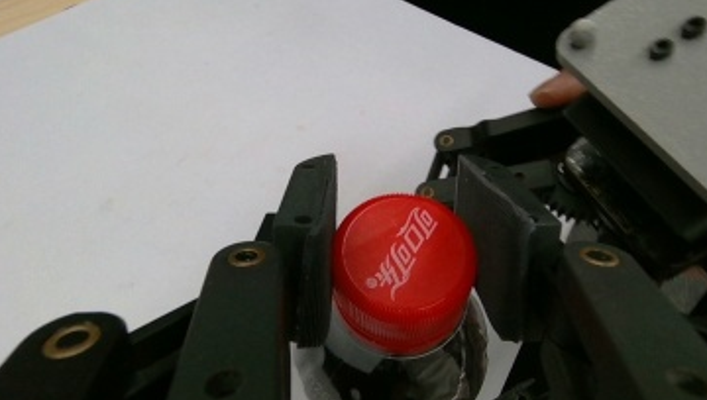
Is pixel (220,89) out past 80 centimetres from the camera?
No
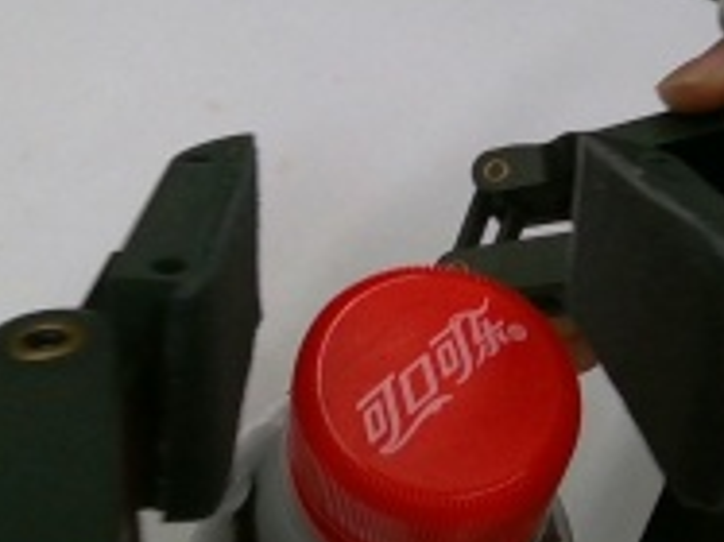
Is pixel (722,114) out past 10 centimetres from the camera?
Yes
